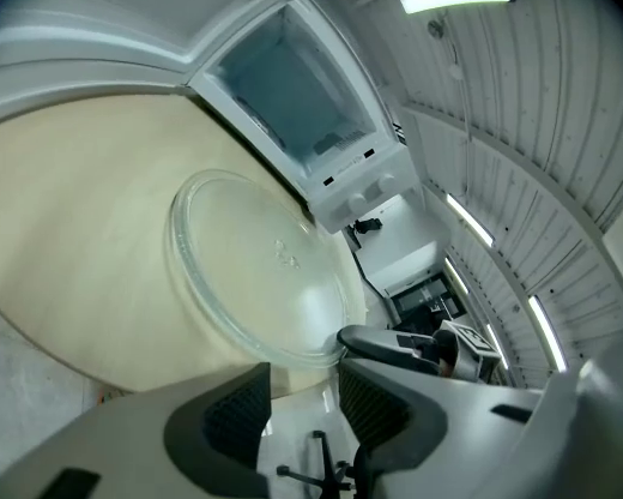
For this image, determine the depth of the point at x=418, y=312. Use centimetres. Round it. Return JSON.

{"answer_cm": 155}

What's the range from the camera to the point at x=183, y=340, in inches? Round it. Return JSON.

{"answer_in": 4}

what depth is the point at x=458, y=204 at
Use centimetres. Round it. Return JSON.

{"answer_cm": 267}

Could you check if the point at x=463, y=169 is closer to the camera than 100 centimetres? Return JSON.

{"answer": false}

